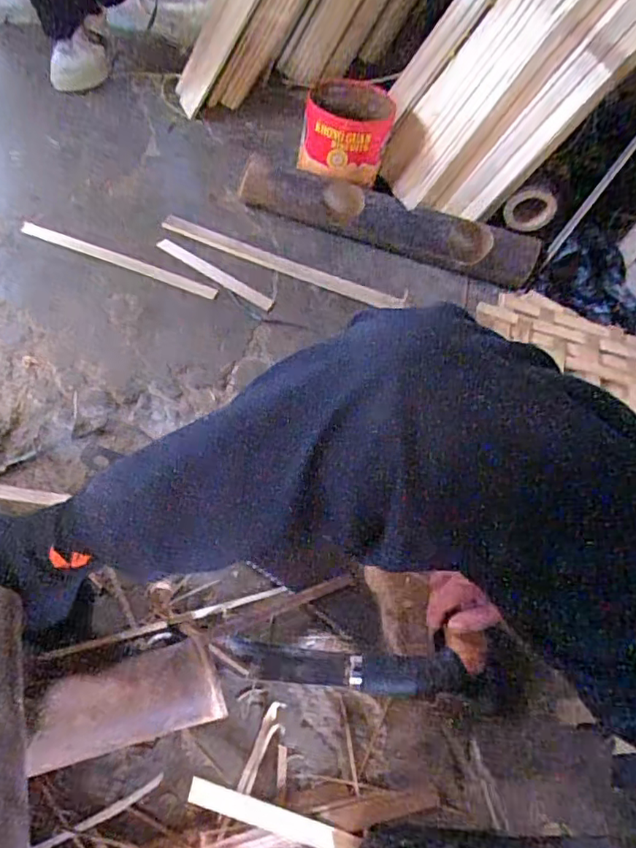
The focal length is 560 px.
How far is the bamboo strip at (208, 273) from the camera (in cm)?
88.5
